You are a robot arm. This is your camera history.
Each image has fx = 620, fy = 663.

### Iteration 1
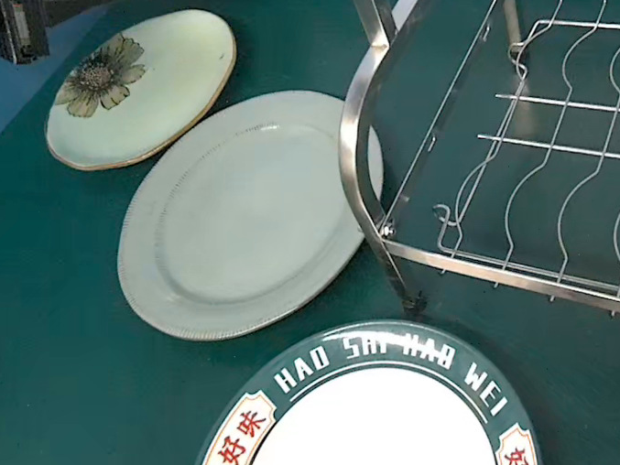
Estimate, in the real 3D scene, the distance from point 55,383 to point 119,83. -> Somewhere around 30.7 cm.
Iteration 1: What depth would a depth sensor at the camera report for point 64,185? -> Estimated at 65.2 cm.
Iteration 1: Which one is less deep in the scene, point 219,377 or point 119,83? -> Should be point 219,377.

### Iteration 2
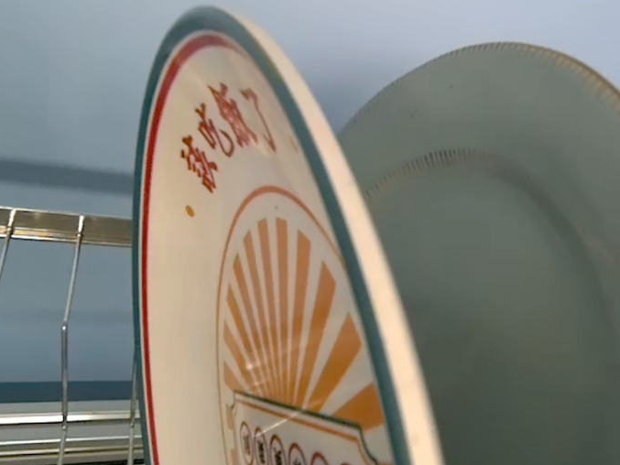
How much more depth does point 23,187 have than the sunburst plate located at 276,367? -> 22.9 cm, approximately.
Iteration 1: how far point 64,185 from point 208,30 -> Best guess: 19.9 cm.

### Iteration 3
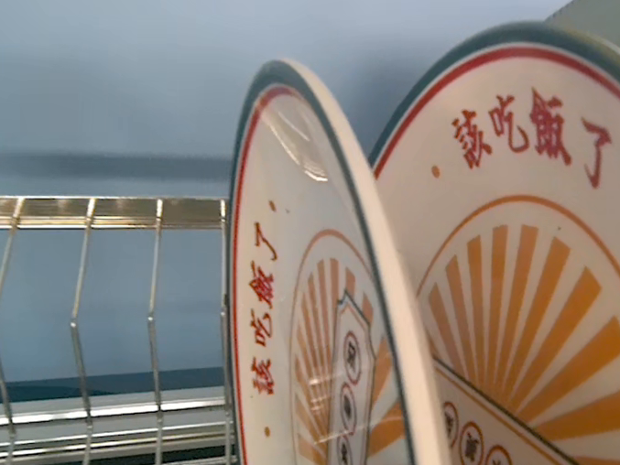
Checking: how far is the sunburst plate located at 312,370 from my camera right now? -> Close to 18.0 cm.

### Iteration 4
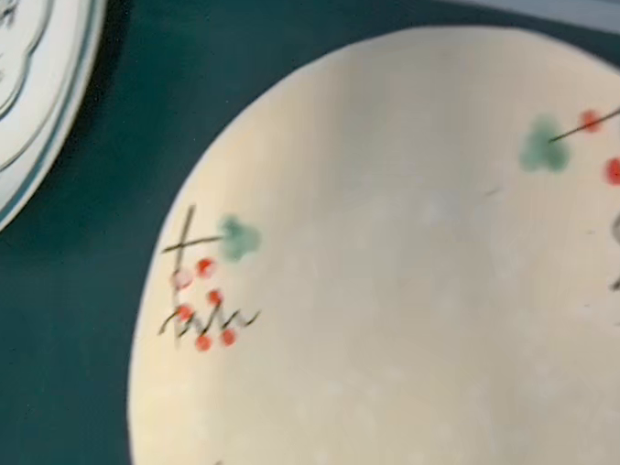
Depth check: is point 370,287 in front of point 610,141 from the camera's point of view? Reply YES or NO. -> NO.
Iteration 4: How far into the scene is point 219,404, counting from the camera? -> 21.1 cm from the camera.
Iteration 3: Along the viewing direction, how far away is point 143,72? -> Close to 34.4 cm.
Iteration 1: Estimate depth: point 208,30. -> It's 66.9 cm away.
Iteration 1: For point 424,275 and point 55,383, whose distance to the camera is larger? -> Point 55,383 is the farther one.
